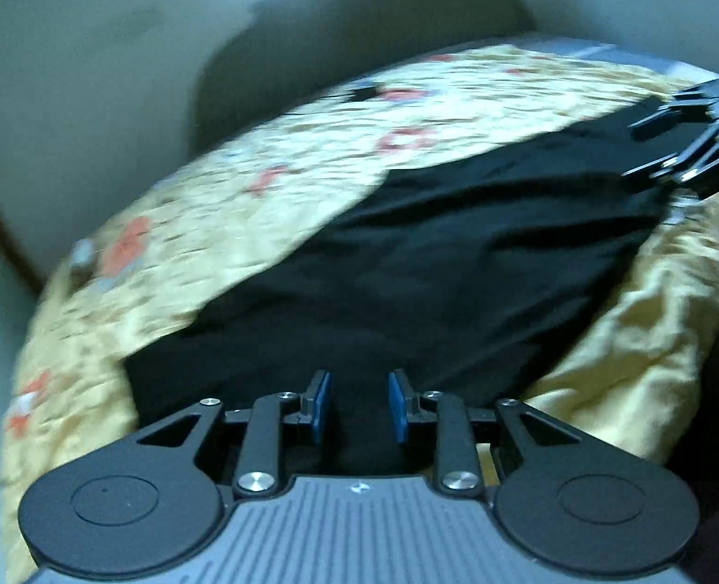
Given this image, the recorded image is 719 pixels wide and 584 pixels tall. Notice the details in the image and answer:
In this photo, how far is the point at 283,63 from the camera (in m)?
1.022

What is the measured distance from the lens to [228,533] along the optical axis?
1.84 inches

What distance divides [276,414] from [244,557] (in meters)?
0.046

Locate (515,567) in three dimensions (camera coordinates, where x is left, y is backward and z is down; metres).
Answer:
(-0.025, -0.038, 0.043)

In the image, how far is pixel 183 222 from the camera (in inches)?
17.83

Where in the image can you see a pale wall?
[83,102]

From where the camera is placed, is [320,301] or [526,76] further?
[526,76]

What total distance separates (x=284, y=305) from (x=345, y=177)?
220mm

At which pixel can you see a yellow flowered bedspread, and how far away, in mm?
(270, 181), 455 mm

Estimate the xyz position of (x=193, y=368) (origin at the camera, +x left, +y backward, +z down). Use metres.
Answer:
(0.101, -0.192, 0.047)

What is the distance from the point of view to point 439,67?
0.764 metres

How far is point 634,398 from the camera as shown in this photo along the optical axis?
123 mm

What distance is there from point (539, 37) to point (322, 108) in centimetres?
144.4

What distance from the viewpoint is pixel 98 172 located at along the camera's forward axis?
2.845 feet

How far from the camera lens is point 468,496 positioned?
5.7cm

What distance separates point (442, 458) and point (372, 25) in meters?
1.516

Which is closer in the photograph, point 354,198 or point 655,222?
point 655,222

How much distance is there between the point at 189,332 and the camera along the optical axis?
0.225 meters

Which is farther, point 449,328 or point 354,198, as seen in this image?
point 354,198
